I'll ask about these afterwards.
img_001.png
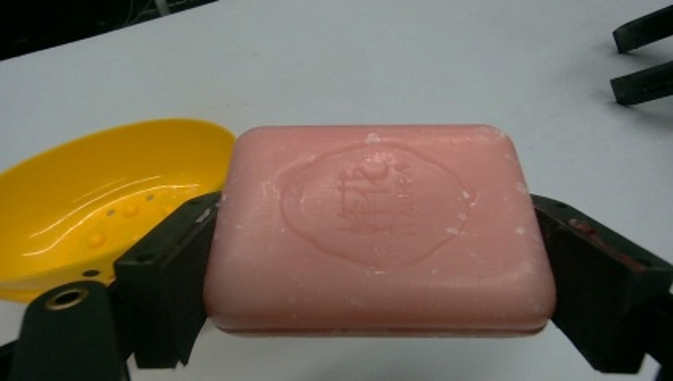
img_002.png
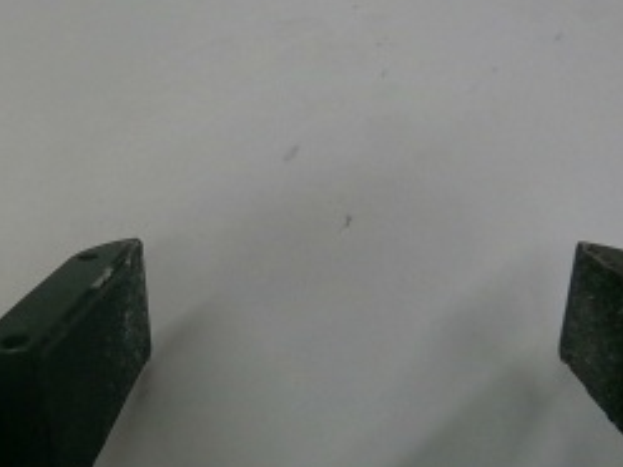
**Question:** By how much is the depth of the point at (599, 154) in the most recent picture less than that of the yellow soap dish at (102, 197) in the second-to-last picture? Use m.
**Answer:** 0.056

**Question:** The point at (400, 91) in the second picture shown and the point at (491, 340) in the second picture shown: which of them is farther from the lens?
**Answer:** point at (400, 91) in the second picture shown

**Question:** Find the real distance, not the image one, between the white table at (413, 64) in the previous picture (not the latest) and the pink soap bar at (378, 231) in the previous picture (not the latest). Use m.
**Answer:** 0.261

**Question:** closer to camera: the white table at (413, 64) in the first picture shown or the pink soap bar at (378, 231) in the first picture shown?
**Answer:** pink soap bar

